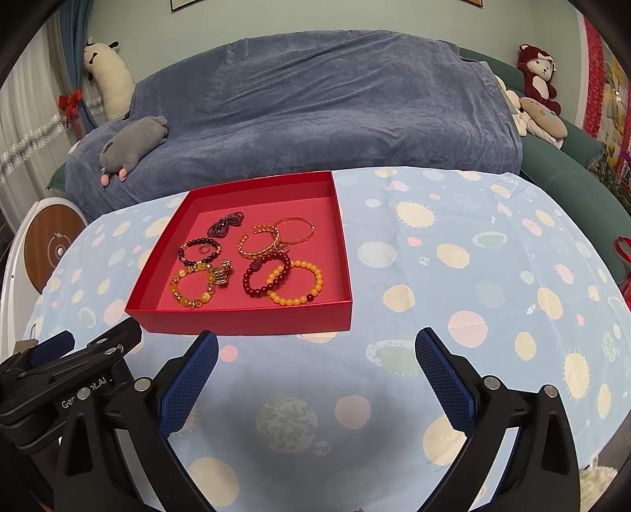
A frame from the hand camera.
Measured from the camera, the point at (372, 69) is 0.913 meters away.
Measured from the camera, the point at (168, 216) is 0.412 meters away.
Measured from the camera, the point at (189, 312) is 0.198 meters away.
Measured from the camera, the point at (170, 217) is 0.409 meters away.
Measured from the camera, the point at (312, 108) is 0.958 meters away.
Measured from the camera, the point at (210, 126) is 1.032 meters away.
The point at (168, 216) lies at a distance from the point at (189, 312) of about 0.309 meters.
